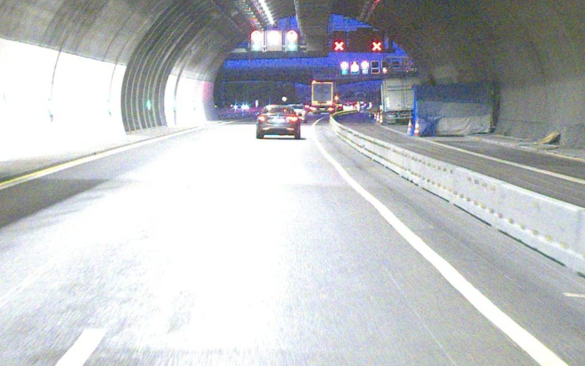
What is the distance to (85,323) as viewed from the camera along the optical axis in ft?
47.5

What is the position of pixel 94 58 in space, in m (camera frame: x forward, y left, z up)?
(67.09, 6.51, 4.06)

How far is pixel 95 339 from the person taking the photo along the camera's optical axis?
13.5m

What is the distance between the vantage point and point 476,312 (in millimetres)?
15356

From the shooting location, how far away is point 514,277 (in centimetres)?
1815

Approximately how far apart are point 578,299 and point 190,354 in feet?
14.8

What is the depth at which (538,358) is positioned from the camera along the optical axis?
1254cm

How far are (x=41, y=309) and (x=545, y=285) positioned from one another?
4595mm

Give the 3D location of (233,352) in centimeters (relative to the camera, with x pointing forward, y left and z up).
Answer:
(1280, 37, -105)

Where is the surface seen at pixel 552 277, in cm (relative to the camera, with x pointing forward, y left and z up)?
(1824, -231, -84)

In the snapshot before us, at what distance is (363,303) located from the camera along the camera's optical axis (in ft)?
52.2

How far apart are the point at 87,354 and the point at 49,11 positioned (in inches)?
1581

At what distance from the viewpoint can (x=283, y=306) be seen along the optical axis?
1566 centimetres

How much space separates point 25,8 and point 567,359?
36736 millimetres

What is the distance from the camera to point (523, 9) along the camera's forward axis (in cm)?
7701

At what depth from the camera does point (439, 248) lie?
70.5 feet
